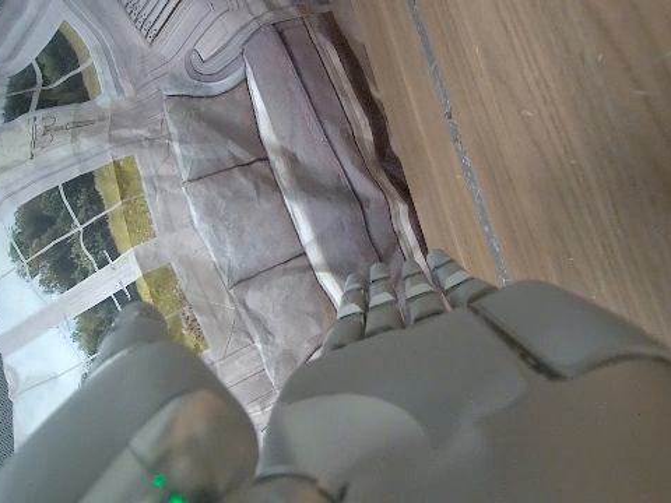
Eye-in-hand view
(1) What's nearer the camera in this picture, the point at (x=442, y=137) or the point at (x=97, y=49)?
Solution: the point at (x=442, y=137)
(2) I need to know: is the point at (x=389, y=113) over 74 cm from the camera?
Solution: no
(3) What is the true 3D distance from the point at (x=154, y=123) to the point at (x=17, y=116), in centimetres?
Solution: about 27.5 cm
(4) How far from the camera would you say the point at (x=192, y=113) is, in centimetres?
Solution: about 60.1 cm
